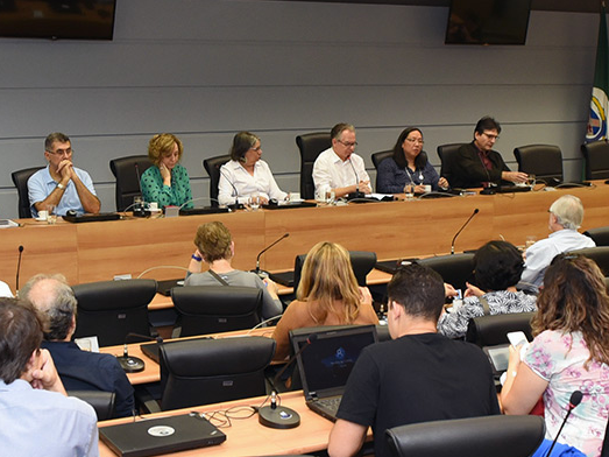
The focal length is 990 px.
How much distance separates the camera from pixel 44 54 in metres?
8.53

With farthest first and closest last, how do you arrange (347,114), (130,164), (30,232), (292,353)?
(347,114) → (130,164) → (30,232) → (292,353)

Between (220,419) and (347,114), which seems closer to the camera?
(220,419)

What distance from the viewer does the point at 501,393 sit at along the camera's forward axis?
12.1 feet

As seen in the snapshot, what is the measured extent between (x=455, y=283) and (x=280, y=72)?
451 centimetres

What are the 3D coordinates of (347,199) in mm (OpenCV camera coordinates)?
(327, -215, 7528)

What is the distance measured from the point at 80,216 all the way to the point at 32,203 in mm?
583

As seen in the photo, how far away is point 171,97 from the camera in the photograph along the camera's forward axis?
9.13 m

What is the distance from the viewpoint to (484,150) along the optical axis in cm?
874

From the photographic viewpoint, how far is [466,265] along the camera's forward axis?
5694mm

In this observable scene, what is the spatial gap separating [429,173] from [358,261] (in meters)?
2.76

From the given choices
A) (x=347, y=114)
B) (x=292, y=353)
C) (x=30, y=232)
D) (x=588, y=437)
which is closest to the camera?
(x=588, y=437)

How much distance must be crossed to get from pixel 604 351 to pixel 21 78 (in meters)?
6.42

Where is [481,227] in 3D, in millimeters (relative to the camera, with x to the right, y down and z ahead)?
(1410, -3, 7906)

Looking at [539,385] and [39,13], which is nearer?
[539,385]

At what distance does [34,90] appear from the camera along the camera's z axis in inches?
335

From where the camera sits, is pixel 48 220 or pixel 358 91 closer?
pixel 48 220

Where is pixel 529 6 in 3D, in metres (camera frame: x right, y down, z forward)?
(2.41, -2.38, 10.77)

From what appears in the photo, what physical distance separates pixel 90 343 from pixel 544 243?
2.91m

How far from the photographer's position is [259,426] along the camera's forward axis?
3.42m

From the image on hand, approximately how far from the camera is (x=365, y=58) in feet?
33.3

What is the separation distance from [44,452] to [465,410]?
1.31 metres

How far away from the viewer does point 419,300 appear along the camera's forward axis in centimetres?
317
